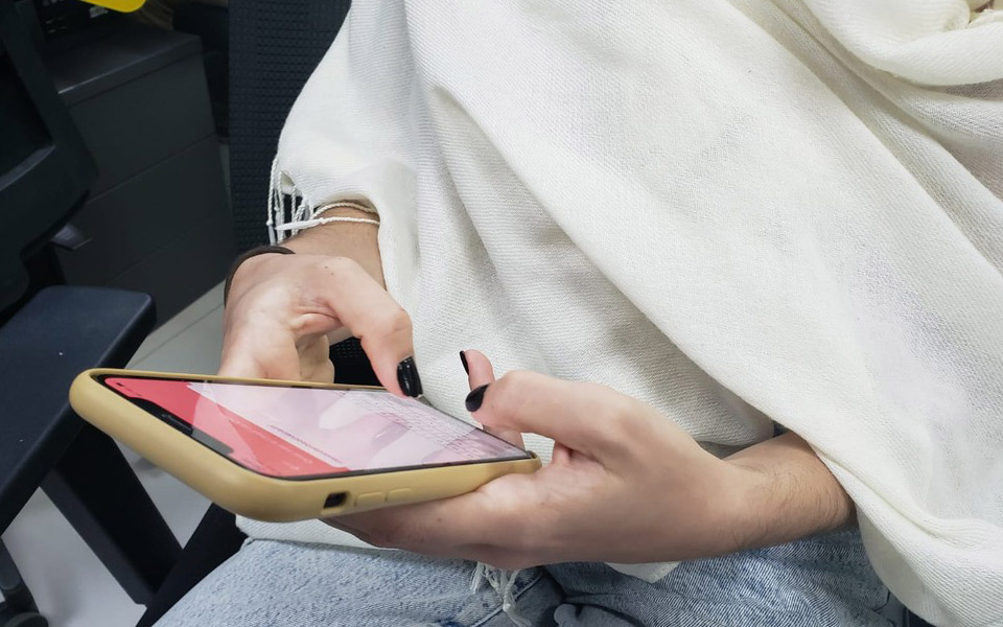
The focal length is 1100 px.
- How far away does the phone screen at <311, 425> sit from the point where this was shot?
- That's 37.7 centimeters.
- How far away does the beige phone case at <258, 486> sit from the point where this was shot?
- That's 30.4 centimeters.
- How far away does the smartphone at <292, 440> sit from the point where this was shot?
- That's 35.2 centimeters.
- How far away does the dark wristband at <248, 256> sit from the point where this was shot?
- That's 55.1 centimeters.
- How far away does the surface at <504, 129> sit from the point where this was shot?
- That's 48.3 centimeters.
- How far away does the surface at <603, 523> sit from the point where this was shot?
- That's 39.2 centimeters.
